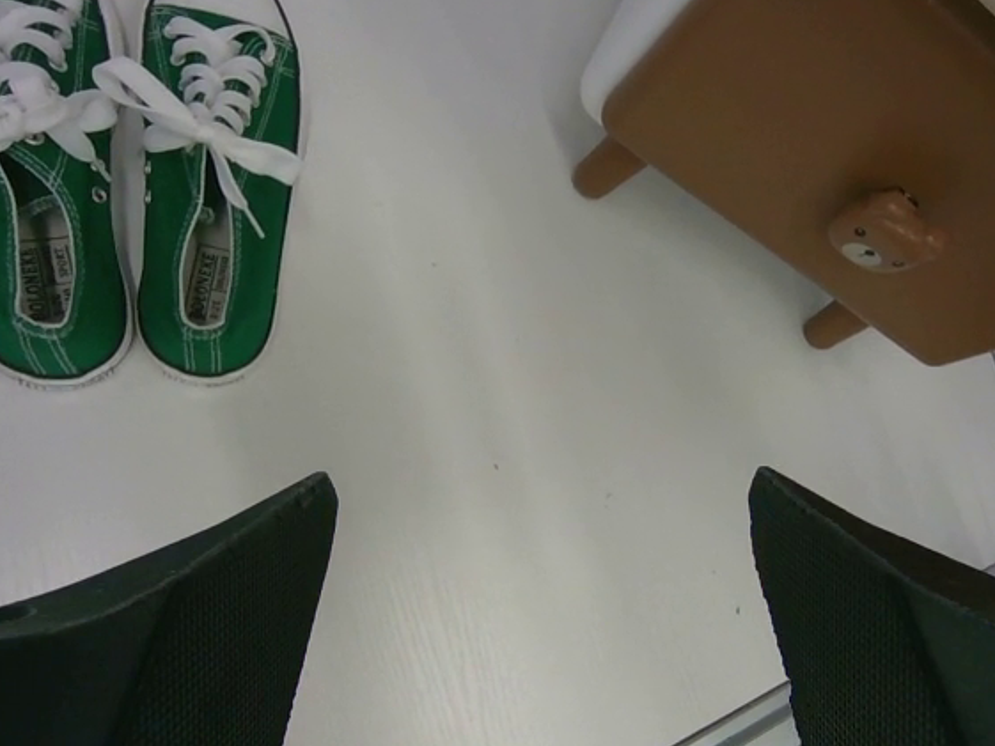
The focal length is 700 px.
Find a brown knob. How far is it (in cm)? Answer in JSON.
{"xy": [882, 234], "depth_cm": 37.0}
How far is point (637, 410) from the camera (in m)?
0.50
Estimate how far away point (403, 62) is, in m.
0.48
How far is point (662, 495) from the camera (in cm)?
49.0
